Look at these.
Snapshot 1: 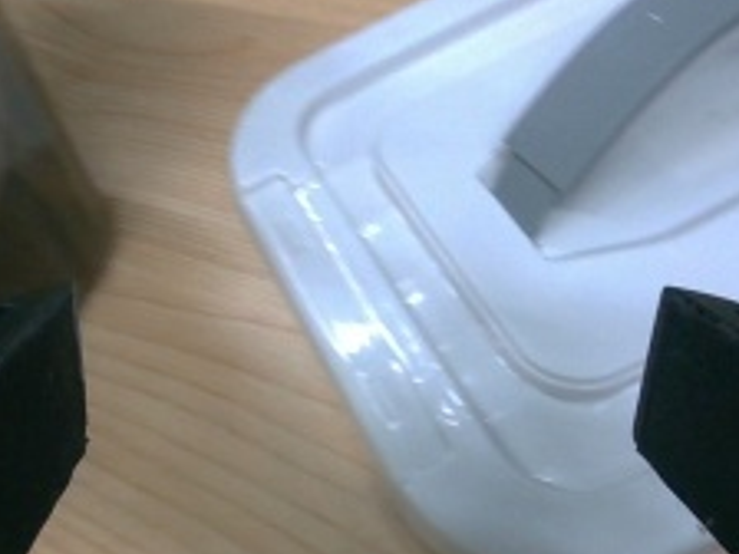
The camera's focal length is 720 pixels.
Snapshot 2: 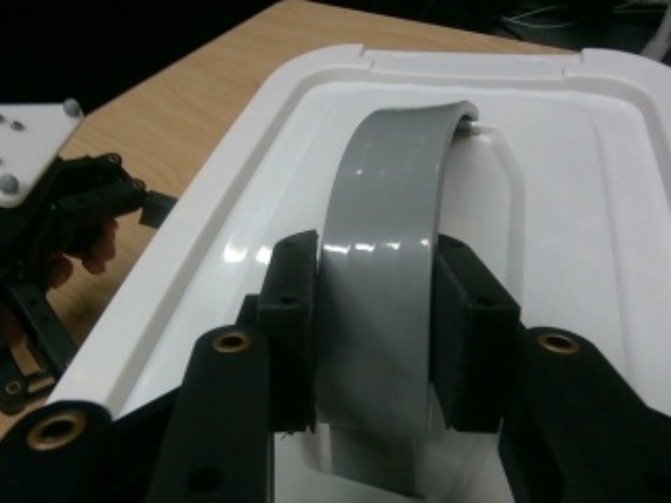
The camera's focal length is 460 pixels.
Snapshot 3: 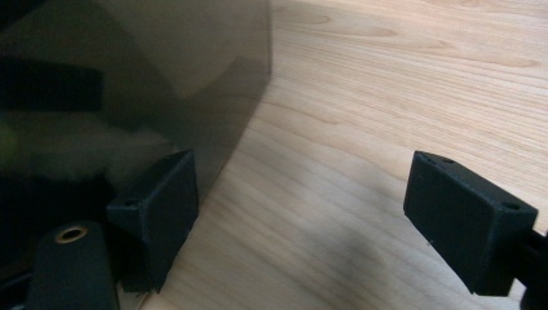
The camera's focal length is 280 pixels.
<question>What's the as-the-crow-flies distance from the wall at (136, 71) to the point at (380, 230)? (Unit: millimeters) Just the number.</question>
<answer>110</answer>
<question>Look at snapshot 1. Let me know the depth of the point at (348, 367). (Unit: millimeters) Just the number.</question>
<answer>173</answer>
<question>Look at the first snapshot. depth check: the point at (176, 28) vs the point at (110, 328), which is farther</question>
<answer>point at (176, 28)</answer>
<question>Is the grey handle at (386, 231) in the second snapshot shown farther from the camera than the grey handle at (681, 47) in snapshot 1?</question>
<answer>No.</answer>
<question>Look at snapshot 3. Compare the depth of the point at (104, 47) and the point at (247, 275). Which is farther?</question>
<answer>point at (247, 275)</answer>
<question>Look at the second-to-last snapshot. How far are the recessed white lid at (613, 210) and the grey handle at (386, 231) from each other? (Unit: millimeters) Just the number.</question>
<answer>117</answer>
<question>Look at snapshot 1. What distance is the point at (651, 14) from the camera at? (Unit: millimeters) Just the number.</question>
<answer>173</answer>
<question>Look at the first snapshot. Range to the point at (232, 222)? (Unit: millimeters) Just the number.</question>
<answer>209</answer>
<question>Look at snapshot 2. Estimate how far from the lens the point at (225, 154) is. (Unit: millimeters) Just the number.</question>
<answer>194</answer>
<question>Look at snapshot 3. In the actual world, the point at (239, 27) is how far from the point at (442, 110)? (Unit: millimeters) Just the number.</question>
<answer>118</answer>
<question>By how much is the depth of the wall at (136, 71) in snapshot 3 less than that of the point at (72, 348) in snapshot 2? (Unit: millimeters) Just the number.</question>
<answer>122</answer>
